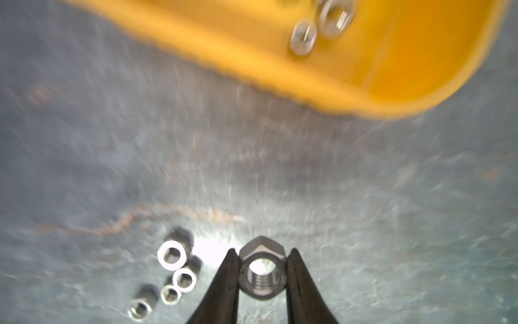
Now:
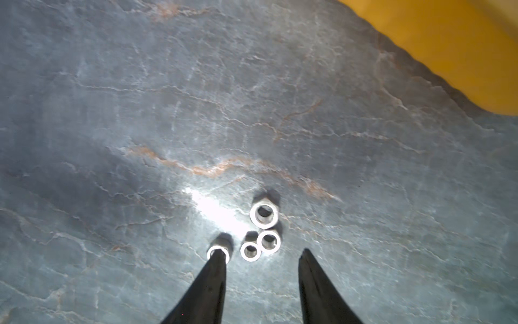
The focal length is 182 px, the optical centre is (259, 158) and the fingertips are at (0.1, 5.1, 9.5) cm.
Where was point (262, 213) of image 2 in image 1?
[175, 253]
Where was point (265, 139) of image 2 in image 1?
[159, 183]
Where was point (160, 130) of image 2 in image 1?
[56, 202]
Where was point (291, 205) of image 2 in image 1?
[201, 237]
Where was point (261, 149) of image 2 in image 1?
[158, 193]
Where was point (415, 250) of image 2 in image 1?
[324, 246]
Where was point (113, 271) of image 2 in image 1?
out of view
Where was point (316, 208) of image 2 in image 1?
[225, 233]
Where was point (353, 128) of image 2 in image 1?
[235, 152]
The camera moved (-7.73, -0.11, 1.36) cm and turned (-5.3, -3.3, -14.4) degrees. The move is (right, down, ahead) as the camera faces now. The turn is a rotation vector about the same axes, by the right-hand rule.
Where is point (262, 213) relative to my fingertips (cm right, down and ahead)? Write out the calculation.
Match in image 1: (175, 253)
Lens distortion: small
Corrected for the turn = (175, 253) rotated by (5.3, 3.3, 14.4) degrees = (173, 210)
Disparity in x = 173 - 262 = -89 px
Pixels from centre = 173 - 259 = -86 px
Depth = (focal length * move right - pixels from centre * move ahead) / disparity = (182 * (-7.73) - (-86) * 1.36) / (-89) = (-1406.86 - (-116.96)) / (-89) = -1289.9 / (-89) = 14.5 cm
Right of the camera ~ 0.2 cm
Down from the camera ~ 4.1 cm
Offset = (right, down, depth) - fingertips = (0.2, 4.1, 14.5) - (0.1, 5.1, 9.5) = (0.1, -1.0, 5.0) cm
Between the fingers? no
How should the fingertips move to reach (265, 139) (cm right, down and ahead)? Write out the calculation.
Match in image 1: (159, 183)
Lens distortion: small
Corrected for the turn = (159, 183) rotated by (5.3, 3.3, 14.4) degrees = (171, 142)
Disparity in x = 171 - 265 = -94 px
Pixels from centre = 171 - 259 = -88 px
Depth = (focal length * move right - pixels from centre * move ahead) / disparity = (182 * (-7.73) - (-88) * 1.36) / (-94) = (-1406.86 - (-119.68)) / (-94) = -1287.18 / (-94) = 13.7 cm
Right of the camera = (x - centre x) * depth / focal length = (265 - 259) * 13.7 / 182 = 0.5 cm
Down from the camera = (y - centre y) * depth / focal length = (139 - 158) * 13.7 / 182 = -1.4 cm
Offset = (right, down, depth) - fingertips = (0.5, -1.4, 13.7) - (0.1, 5.1, 9.5) = (0.4, -6.5, 4.2) cm
Between the fingers? no
